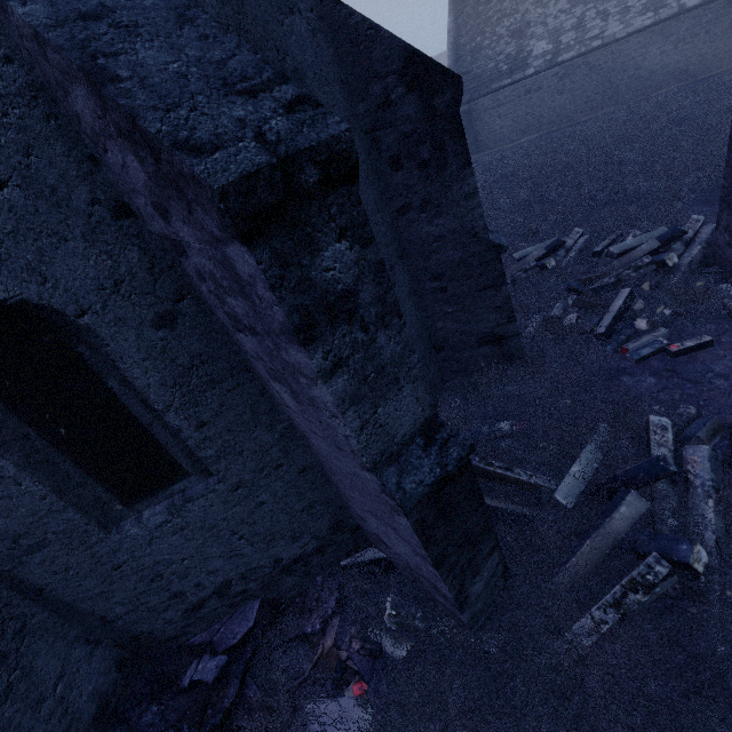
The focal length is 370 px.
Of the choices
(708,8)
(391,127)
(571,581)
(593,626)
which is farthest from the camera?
(708,8)

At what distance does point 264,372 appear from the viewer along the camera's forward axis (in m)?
2.50

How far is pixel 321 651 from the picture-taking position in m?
3.56

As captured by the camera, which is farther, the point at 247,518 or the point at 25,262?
the point at 247,518

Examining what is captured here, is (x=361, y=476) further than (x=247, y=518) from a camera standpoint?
No

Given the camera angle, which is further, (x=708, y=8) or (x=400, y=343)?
(x=708, y=8)

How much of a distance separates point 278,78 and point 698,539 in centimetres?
442

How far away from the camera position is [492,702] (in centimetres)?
283

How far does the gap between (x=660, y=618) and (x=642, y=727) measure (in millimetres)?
717

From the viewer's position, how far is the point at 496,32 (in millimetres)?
20828

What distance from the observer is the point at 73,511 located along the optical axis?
283 centimetres

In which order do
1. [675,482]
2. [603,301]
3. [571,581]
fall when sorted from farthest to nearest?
1. [603,301]
2. [675,482]
3. [571,581]

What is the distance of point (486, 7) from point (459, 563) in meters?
29.8

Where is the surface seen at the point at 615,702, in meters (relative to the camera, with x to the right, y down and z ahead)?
(1.78, 2.40, 2.61)

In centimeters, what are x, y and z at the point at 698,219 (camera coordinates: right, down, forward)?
(602, -267, 664)

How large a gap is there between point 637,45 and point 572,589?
25.5 meters

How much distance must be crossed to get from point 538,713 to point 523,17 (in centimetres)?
2887

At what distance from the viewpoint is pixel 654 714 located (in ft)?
7.79

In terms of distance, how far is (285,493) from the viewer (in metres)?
3.38

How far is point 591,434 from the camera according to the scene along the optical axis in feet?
13.6

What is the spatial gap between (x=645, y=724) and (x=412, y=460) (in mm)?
2358

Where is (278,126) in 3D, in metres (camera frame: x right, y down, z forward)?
(-0.36, -0.98, 1.50)

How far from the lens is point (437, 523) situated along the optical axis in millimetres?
2508
